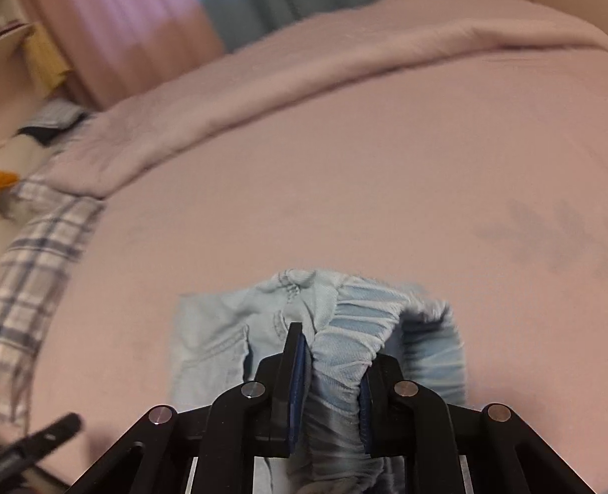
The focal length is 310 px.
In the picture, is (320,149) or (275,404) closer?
(275,404)

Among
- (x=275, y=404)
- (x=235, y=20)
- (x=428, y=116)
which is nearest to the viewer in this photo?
(x=275, y=404)

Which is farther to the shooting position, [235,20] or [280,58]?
[235,20]

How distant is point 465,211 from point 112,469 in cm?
30.3

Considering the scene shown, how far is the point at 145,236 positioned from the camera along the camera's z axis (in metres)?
0.514

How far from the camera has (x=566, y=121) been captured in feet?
0.886

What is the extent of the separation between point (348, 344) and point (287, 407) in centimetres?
3.7

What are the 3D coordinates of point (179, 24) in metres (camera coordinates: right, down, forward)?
(-0.593, -1.015, 1.068)

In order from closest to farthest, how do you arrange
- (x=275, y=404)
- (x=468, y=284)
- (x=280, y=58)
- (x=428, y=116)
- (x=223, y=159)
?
(x=275, y=404)
(x=468, y=284)
(x=428, y=116)
(x=223, y=159)
(x=280, y=58)

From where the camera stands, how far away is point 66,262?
606mm

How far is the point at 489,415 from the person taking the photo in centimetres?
5.9

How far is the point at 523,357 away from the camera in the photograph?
161 millimetres

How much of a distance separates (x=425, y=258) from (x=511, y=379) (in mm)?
126

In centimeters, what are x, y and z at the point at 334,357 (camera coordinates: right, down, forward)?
(1.0, 3.7, 9.9)

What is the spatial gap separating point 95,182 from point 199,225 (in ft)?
1.987

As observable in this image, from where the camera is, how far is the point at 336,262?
0.948 feet

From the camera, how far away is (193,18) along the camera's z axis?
1053mm

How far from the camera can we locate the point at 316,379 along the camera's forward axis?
0.319 feet

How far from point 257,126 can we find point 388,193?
1.324 ft

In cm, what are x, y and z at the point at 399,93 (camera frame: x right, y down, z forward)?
(16.2, -26.7, 47.2)

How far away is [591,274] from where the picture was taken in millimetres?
164

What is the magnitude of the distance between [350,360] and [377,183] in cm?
27.5

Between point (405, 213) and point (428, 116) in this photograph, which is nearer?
point (405, 213)
